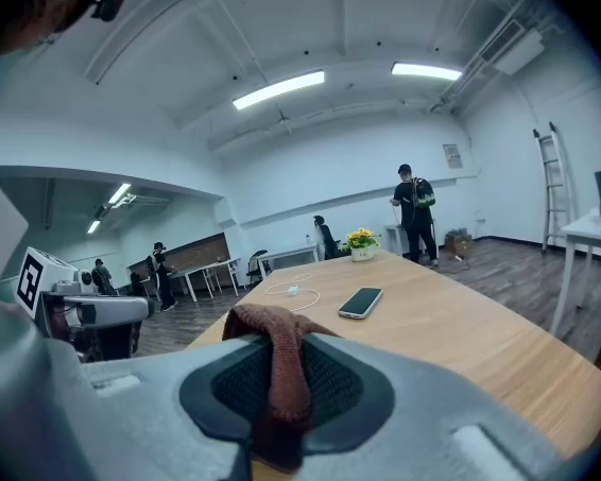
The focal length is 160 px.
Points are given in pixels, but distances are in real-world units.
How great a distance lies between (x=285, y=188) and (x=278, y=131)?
1.19 metres

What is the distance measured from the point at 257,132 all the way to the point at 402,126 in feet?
9.64

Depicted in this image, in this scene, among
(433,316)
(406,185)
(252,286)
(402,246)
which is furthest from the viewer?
(252,286)

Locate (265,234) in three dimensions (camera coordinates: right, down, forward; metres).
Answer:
(-0.750, -0.143, 3.441)

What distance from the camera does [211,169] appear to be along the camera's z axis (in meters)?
2.89

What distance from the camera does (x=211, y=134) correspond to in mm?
2623

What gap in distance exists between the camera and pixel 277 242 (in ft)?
11.23

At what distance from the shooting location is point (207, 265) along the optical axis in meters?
3.17

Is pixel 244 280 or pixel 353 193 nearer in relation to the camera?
pixel 353 193

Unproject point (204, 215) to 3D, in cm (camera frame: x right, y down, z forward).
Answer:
(-230.9, -64.9, 350.0)

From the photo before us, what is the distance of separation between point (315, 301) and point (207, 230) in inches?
150.49

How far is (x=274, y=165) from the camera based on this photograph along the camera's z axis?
314.6cm

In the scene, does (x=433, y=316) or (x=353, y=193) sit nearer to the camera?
(x=433, y=316)

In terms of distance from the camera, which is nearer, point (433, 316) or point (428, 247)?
point (433, 316)

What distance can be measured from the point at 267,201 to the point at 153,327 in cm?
331.4

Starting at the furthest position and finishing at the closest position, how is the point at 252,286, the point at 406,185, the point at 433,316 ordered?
the point at 252,286, the point at 406,185, the point at 433,316

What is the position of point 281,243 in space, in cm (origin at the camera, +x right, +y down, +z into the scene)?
(-39.7, 6.7, 341.3)

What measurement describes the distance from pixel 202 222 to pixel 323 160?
10.144 ft

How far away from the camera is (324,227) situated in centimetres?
257.5

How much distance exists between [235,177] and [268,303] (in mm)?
3420

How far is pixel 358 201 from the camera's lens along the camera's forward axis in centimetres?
309.5

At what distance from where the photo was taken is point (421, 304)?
333 millimetres

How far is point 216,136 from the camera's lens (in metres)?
2.73
